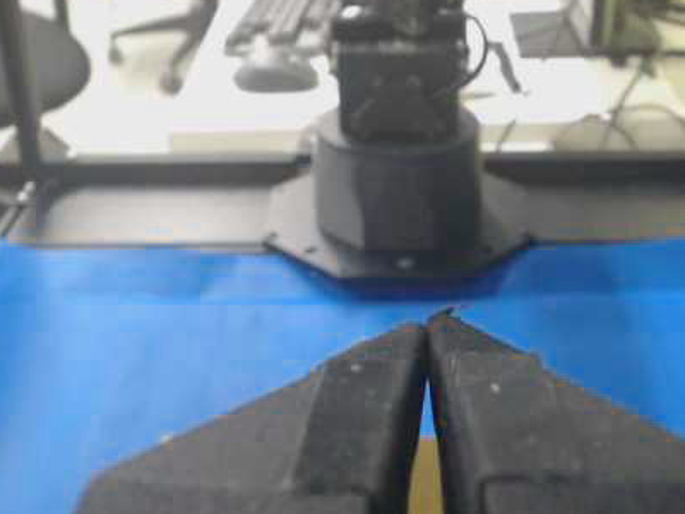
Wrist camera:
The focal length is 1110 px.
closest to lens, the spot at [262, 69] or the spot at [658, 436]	The spot at [658, 436]
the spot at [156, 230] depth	726 mm
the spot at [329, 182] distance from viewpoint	656 mm
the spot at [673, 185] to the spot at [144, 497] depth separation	664 mm
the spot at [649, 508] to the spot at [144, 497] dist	41 mm
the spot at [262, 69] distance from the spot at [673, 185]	590 mm
